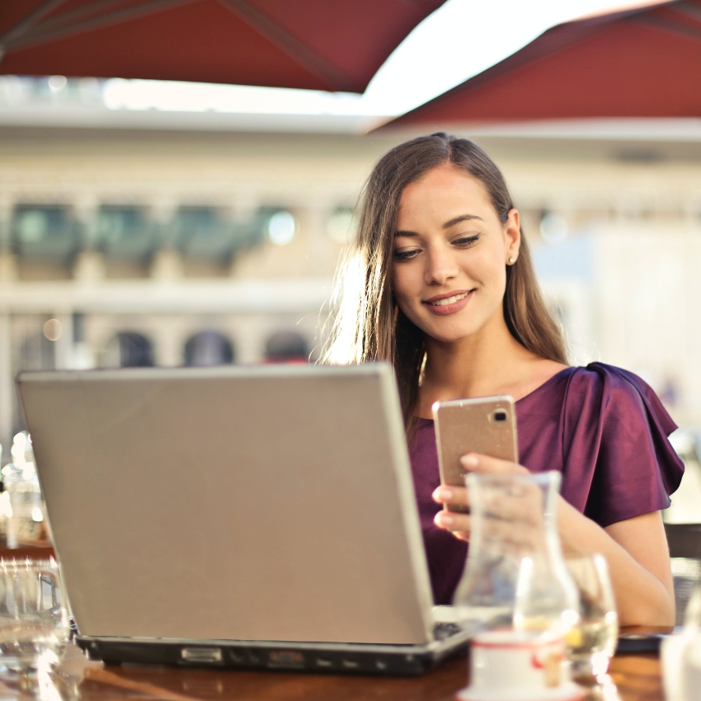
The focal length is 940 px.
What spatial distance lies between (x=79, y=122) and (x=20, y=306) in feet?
7.03

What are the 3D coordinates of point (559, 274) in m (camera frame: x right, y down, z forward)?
(2.14, -0.78, 9.69)

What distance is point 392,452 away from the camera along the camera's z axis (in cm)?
71

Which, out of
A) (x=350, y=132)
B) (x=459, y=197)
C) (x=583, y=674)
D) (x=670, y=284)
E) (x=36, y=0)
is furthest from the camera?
(x=350, y=132)

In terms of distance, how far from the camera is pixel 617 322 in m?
9.26

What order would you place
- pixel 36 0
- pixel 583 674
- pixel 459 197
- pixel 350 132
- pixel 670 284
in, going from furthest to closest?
pixel 350 132, pixel 670 284, pixel 36 0, pixel 459 197, pixel 583 674

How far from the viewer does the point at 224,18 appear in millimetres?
2529

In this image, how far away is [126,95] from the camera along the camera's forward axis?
1025 centimetres

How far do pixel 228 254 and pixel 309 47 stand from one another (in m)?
8.29

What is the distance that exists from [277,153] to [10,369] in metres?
4.07

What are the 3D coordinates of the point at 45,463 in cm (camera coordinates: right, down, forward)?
(-27, 10, 84)

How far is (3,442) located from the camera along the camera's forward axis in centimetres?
892

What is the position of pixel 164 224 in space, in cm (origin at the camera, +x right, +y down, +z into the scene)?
(-212, -143, 1077)

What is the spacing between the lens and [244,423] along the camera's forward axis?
2.48 ft

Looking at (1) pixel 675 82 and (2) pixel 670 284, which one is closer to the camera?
(1) pixel 675 82

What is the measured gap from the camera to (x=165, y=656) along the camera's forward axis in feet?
2.85

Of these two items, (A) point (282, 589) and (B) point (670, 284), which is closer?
(A) point (282, 589)

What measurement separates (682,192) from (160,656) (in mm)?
12039

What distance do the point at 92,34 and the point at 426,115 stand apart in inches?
41.2

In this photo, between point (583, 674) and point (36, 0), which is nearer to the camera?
point (583, 674)

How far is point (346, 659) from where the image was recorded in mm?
793

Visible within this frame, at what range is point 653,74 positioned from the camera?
8.93 feet

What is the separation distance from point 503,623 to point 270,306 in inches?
393
